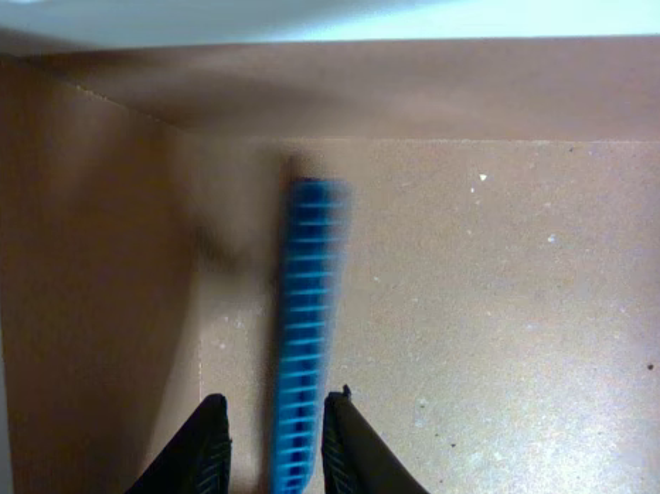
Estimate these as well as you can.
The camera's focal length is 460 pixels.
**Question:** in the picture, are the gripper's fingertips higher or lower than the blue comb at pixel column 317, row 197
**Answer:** Lower.

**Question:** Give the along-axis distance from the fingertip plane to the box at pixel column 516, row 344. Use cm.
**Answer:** 3.0

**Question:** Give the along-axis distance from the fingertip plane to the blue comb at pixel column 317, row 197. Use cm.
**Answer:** 4.8

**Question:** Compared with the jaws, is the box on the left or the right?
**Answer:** right

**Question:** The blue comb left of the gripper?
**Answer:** No.

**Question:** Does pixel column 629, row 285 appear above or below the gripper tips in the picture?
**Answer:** Above.

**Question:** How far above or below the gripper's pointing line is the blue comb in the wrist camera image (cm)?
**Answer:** 3.1 up

